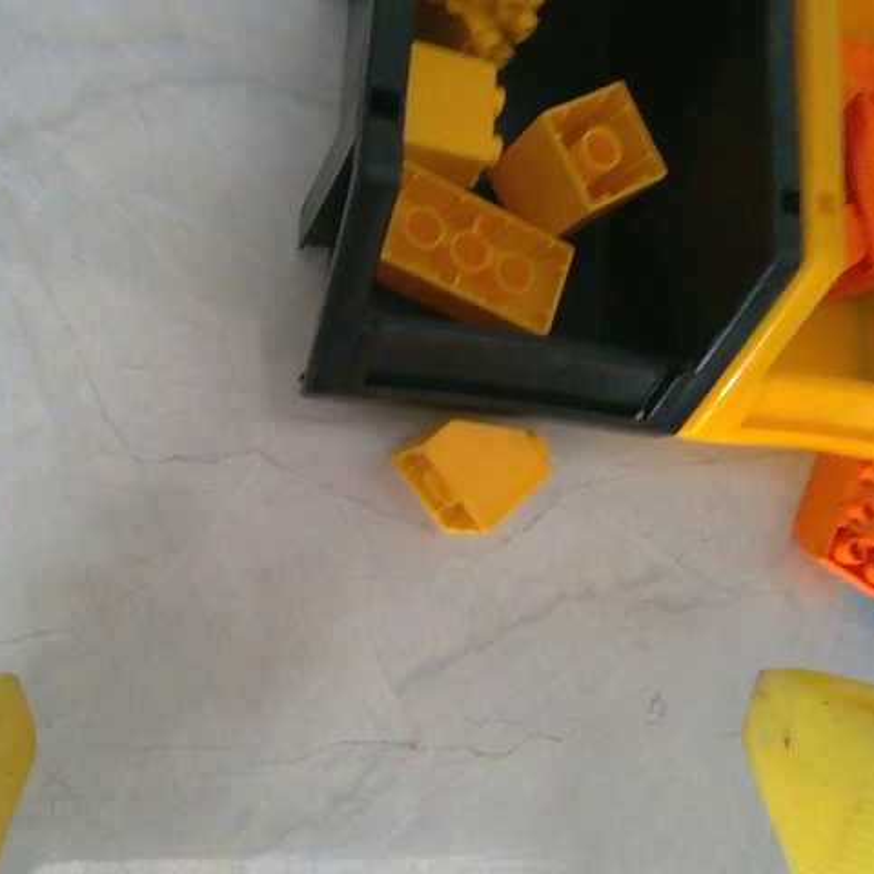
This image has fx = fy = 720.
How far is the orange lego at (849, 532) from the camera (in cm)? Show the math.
Physical size ≈ 4.3 cm
Endpoints: (836, 574), (873, 463)
Size in pixels = sqrt((873 - 836)^2 + (574 - 463)^2) = 117 px
Depth = focal length * physical size / size in pixels = 720 * 4.3 / 117 = 26.5 cm
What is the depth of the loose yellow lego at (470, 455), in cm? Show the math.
Physical size ≈ 3.2 cm
Endpoints: (447, 423), (513, 512)
Size in pixels = sqrt((513 - 447)^2 + (512 - 423)^2) = 111 px
Depth = focal length * physical size / size in pixels = 720 * 3.2 / 111 = 20.8 cm
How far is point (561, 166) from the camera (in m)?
0.212
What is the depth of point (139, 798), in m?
0.196
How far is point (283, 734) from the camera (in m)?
0.209
